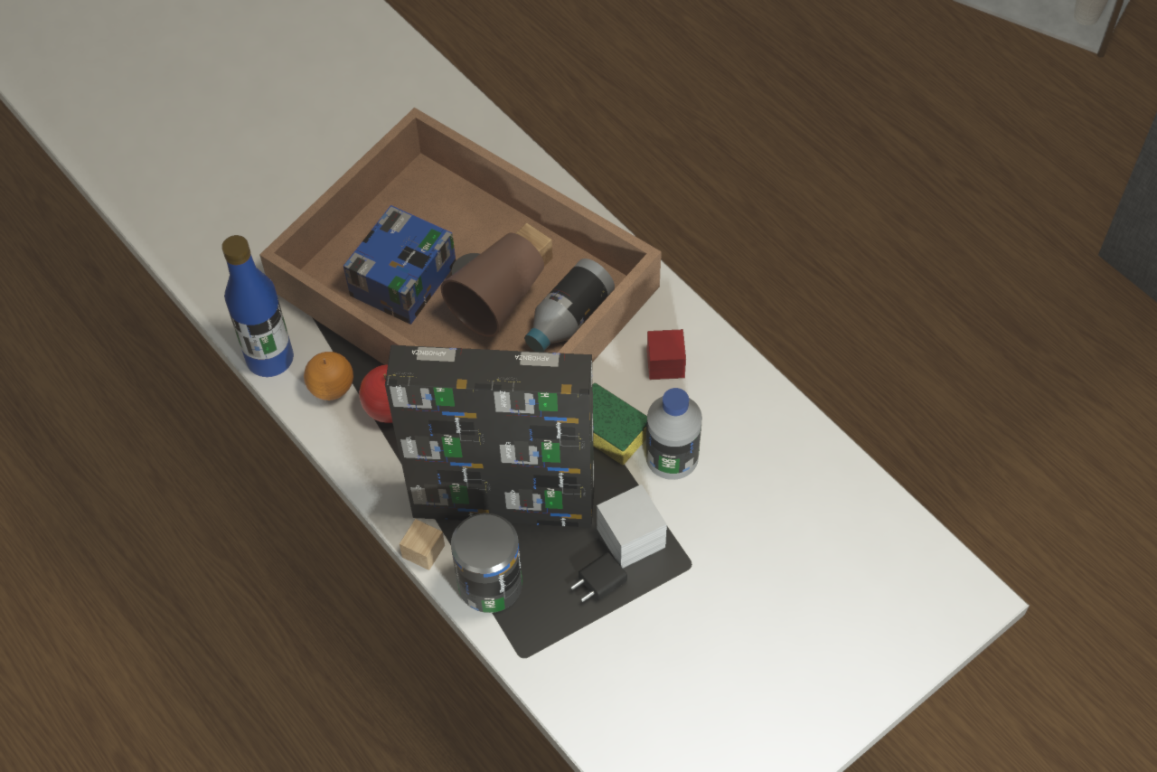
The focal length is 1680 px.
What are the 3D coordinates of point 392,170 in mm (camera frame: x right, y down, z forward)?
(-247, -286, 2232)

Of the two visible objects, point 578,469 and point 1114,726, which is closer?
point 578,469

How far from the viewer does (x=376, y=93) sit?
2.334 meters

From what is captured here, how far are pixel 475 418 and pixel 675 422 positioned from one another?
0.857 feet

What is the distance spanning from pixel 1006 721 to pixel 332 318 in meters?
1.323

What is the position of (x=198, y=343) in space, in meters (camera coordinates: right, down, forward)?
(-0.705, -0.078, 3.117)

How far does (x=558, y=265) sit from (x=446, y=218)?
0.166 m

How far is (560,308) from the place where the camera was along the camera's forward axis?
2.061 meters

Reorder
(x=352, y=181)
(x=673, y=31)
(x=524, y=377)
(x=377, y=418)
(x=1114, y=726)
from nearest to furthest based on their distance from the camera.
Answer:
(x=524, y=377) < (x=377, y=418) < (x=352, y=181) < (x=1114, y=726) < (x=673, y=31)

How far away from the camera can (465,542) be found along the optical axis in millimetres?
1837

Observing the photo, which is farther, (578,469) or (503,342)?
(503,342)

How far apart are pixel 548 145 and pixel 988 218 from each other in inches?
34.39

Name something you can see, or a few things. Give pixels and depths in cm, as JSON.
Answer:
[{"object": "plug", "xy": [601, 577], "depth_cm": 191.1}, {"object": "cube", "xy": [666, 354], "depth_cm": 204.3}]

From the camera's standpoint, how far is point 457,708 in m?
2.730

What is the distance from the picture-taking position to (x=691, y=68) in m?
3.463

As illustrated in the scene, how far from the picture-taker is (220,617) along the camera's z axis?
2821 millimetres

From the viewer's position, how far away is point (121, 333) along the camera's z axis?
123.33 inches

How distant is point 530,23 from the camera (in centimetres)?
353.7
